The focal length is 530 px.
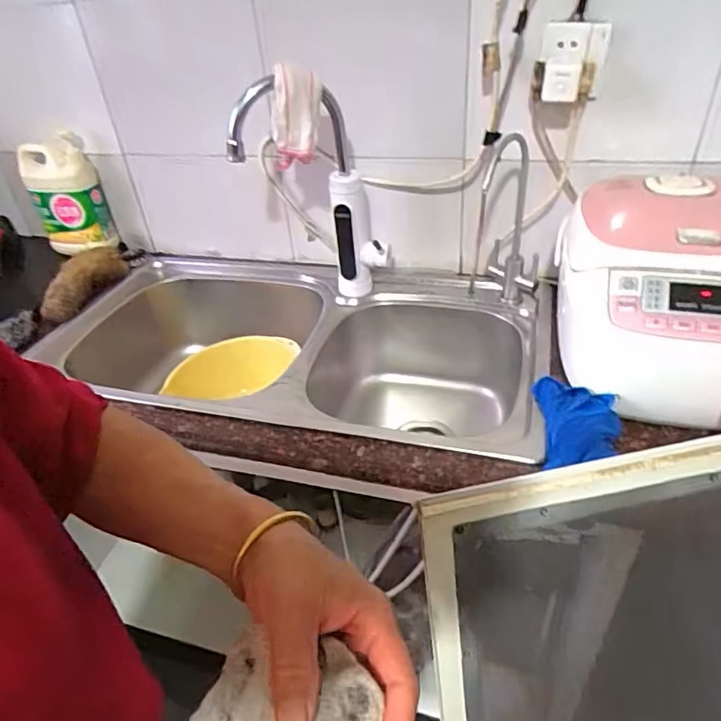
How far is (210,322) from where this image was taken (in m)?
1.118

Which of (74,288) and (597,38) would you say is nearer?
(597,38)

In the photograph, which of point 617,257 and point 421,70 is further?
point 421,70

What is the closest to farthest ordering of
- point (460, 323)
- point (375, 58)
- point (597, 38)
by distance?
point (597, 38)
point (375, 58)
point (460, 323)

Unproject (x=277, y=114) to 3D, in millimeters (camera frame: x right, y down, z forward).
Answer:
(-118, -348, 755)

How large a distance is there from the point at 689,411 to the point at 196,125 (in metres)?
0.938

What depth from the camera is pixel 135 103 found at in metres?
1.009

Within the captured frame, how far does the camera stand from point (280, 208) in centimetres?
101.4

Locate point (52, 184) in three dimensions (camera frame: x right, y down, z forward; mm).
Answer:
(-618, -353, 1072)

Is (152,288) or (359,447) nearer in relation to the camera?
(359,447)

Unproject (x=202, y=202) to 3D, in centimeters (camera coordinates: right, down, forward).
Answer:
(-31.7, -31.7, 107.5)

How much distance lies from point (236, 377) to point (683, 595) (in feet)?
2.584

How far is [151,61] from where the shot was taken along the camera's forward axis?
3.178 ft

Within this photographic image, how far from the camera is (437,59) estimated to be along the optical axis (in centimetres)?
80.0

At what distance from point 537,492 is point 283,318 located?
0.745 metres

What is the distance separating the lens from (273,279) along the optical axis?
106.1 cm

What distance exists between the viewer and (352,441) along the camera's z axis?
66.8cm

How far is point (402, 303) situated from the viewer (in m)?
0.952

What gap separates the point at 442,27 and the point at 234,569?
2.414ft

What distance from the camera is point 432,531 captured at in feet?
1.311

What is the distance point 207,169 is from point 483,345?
0.626m

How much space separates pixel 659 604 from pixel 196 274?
38.22 inches

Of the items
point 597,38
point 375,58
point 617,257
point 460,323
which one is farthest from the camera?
point 460,323
